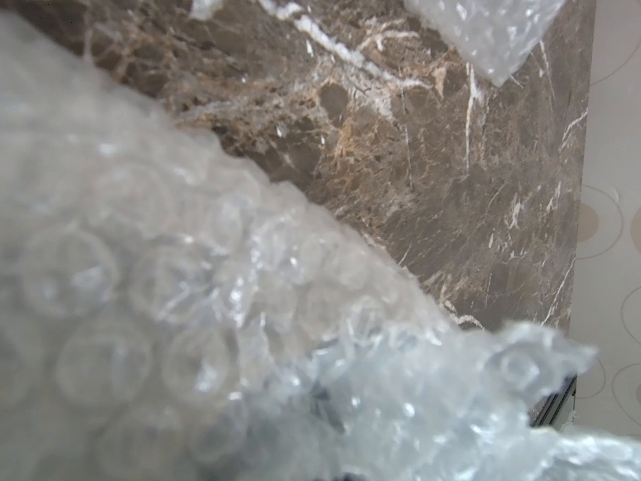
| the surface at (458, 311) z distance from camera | 23.2 cm |
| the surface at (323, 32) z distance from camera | 12.1 cm |
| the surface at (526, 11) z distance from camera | 10.6 cm |
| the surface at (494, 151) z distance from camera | 23.9 cm |
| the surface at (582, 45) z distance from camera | 34.8 cm |
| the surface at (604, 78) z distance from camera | 42.6 cm |
